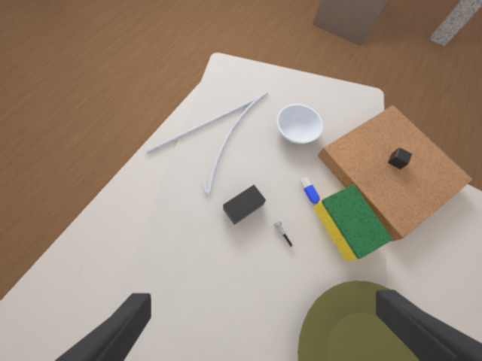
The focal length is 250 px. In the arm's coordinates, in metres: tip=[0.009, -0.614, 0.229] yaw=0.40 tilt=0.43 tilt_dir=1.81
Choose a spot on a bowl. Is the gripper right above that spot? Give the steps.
Bowl: pixel (299, 123)
Going straight down, the gripper lands at: (236, 292)
Error right in the image ≈ 0.115 m
Error up in the image ≈ 0.279 m
Image right, in the arm's axes = (cos(yaw), sin(yaw)) = (cos(0.40), sin(0.40)) = (0.921, 0.389)
Image up, in the arm's axes = (-sin(yaw), cos(yaw)) = (-0.389, 0.921)
Move = error right × image right + error up × image up = 0.115 × (0.921, 0.389) + 0.279 × (-0.389, 0.921) = (-0.003, 0.302) m
New position = tip + move = (0.009, -0.614) + (-0.003, 0.302) = (0.006, -0.312) m
Length of the move = √((-0.003)² + 0.302²) = 0.302 m
Lined up (within 0.02 m)? 0.302 ≥ 0.02, so no
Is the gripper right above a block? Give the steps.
Block: pixel (244, 204)
Going straight down, the gripper lands at: (236, 292)
Error right in the image ≈ 0.010 m
Error up in the image ≈ 0.118 m
Image right, in the arm's axes = (cos(yaw), sin(yaw)) = (cos(0.40), sin(0.40)) = (0.921, 0.389)
Image up, in the arm's axes = (-sin(yaw), cos(yaw)) = (-0.389, 0.921)
Move = error right × image right + error up × image up = 0.010 × (0.921, 0.389) + 0.118 × (-0.389, 0.921) = (-0.037, 0.113) m
New position = tip + move = (0.009, -0.614) + (-0.037, 0.113) = (-0.028, -0.501) m
Length of the move = √((-0.037)² + 0.113²) = 0.119 m
Lined up (within 0.02 m)? 0.119 ≥ 0.02, so no
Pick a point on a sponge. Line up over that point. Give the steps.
Sponge: pixel (352, 223)
Going straight down, the gripper lands at: (236, 292)
Error right in the image ≈ 0.158 m
Error up in the image ≈ 0.086 m
Image right, in the arm's axes = (cos(yaw), sin(yaw)) = (cos(0.40), sin(0.40)) = (0.921, 0.389)
Image up, in the arm's axes = (-sin(yaw), cos(yaw)) = (-0.389, 0.921)
Move = error right × image right + error up × image up = 0.158 × (0.921, 0.389) + 0.086 × (-0.389, 0.921) = (0.112, 0.141) m
New position = tip + move = (0.009, -0.614) + (0.112, 0.141) = (0.121, -0.473) m
Length of the move = √(0.112² + 0.141²) = 0.180 m
Lined up before the move (within 0.02 m)? 0.180 ≥ 0.02, so no
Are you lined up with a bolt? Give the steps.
Bolt: pixel (282, 232)
Going straight down, the gripper lands at: (236, 292)
Error right in the image ≈ 0.067 m
Error up in the image ≈ 0.080 m
Image right, in the arm's axes = (cos(yaw), sin(yaw)) = (cos(0.40), sin(0.40)) = (0.921, 0.389)
Image up, in the arm's axes = (-sin(yaw), cos(yaw)) = (-0.389, 0.921)
Move = error right × image right + error up × image up = 0.067 × (0.921, 0.389) + 0.080 × (-0.389, 0.921) = (0.031, 0.100) m
New position = tip + move = (0.009, -0.614) + (0.031, 0.100) = (0.040, -0.514) m
Length of the move = √(0.031² + 0.100²) = 0.105 m
Lined up (within 0.02 m)? 0.105 ≥ 0.02, so no
